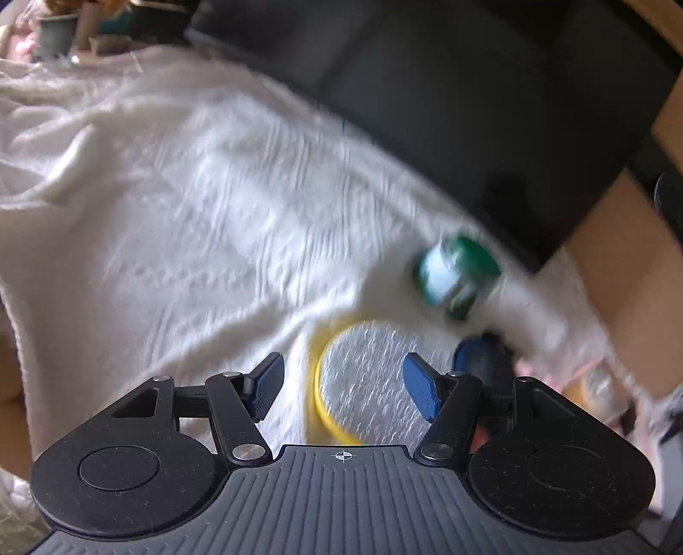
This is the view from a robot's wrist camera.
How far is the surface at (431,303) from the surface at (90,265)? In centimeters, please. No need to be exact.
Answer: 30 centimeters
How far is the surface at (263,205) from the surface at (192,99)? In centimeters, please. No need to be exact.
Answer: 18 centimeters
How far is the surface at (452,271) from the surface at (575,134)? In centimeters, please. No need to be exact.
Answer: 23 centimeters
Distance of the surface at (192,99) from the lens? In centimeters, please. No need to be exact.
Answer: 29 centimeters
